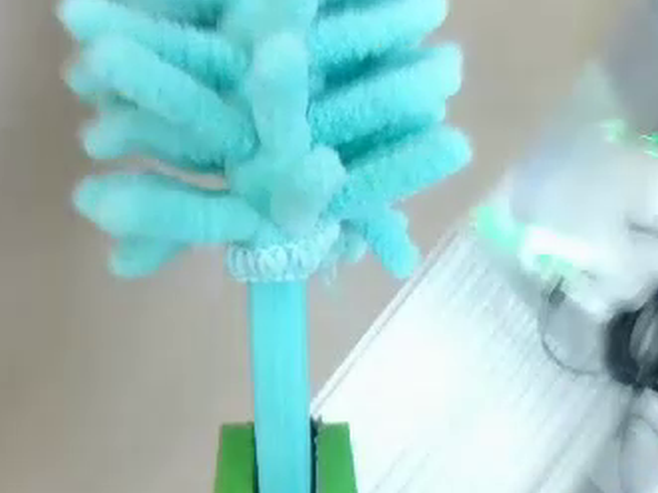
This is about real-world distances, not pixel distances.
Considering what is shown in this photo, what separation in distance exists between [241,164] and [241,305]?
13.31 inches

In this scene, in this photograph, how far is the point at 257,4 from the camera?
9.8cm

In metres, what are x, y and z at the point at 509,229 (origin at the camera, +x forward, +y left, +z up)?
(0.697, -0.178, 0.018)

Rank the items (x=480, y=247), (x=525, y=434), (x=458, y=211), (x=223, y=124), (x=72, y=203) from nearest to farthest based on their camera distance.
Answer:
(x=223, y=124) < (x=72, y=203) < (x=458, y=211) < (x=480, y=247) < (x=525, y=434)

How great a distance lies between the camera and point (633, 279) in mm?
651

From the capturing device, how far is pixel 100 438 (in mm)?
410

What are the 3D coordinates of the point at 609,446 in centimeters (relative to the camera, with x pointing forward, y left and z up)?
(85.5, -36.2, -25.0)

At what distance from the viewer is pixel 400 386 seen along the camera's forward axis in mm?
677

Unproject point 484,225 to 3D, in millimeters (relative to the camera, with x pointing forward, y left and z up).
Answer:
(688, -150, 21)

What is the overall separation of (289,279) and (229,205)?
0.60 inches

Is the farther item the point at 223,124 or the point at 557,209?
the point at 557,209

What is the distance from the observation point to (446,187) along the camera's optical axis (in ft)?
1.601

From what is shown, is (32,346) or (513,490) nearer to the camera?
(32,346)

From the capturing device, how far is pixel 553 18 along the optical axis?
0.504 metres

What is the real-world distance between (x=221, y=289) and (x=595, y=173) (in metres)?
0.375

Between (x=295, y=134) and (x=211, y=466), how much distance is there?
1.268 feet

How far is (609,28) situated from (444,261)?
26.2 cm

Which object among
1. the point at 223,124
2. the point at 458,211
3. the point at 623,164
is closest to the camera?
the point at 223,124

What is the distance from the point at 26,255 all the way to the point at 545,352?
56.7 cm

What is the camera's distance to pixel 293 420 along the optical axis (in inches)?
4.67

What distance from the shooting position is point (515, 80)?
49.9cm

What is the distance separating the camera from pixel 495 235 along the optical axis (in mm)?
695

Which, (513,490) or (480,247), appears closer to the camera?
(480,247)
